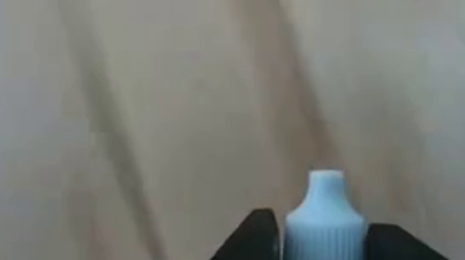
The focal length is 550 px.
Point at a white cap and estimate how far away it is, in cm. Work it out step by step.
Position in the image: (326, 225)
Edges: (285, 230), (365, 233)
Size in the image = sqrt((365 - 285)^2 + (233 - 230)^2) = 80 px
Actual size: about 1.4 cm
Distance = focal length * actual size / size in the image = 550 * 1.4 / 80 = 9.6 cm
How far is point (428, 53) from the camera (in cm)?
11.6
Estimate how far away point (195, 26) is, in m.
0.121
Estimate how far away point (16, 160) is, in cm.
12.6
